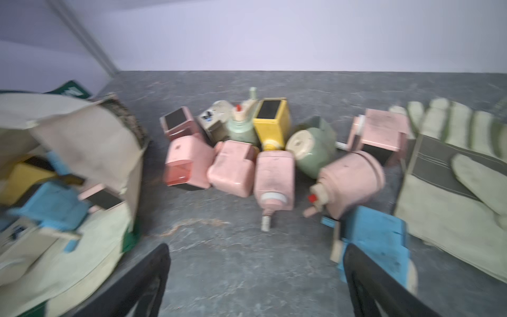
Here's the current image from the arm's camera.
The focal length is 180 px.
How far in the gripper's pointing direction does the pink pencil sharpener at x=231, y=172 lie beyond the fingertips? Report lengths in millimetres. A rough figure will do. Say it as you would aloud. One hundred eighty millimetres
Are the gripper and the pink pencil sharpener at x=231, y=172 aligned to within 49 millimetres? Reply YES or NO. NO
